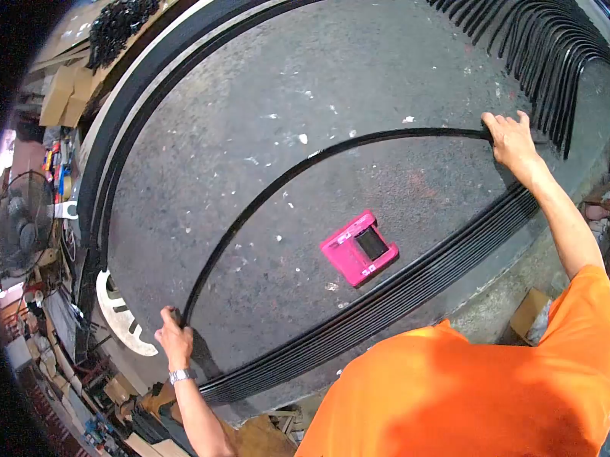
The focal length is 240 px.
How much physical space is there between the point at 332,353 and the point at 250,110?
1.798 feet

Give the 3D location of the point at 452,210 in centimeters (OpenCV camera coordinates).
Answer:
(27.8, -3.7, 38.4)

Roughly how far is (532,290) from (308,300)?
5.775ft

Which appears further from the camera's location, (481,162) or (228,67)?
(228,67)

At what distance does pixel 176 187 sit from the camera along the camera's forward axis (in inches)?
19.60

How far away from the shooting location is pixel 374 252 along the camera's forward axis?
1.298 ft

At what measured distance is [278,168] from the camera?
1.459ft

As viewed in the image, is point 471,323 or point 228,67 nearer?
point 228,67

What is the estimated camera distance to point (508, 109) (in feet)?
1.065

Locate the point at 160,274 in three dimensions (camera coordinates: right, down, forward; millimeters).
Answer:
(-390, 115, 528)

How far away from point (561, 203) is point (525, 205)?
16.0cm

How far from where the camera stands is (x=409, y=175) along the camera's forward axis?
0.400m

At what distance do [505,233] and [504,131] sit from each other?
0.711 feet

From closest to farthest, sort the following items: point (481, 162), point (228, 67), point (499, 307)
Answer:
point (481, 162) → point (228, 67) → point (499, 307)

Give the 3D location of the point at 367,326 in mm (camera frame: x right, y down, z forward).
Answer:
(119, 197, 428)

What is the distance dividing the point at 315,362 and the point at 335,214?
1.063 ft

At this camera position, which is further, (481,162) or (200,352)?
(200,352)

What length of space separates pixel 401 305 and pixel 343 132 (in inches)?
13.93

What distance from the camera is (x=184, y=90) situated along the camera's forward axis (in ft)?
1.572

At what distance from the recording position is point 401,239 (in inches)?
16.26

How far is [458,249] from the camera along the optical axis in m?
0.383

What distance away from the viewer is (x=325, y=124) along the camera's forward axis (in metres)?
0.423

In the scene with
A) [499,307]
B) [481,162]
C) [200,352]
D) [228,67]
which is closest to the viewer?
[481,162]
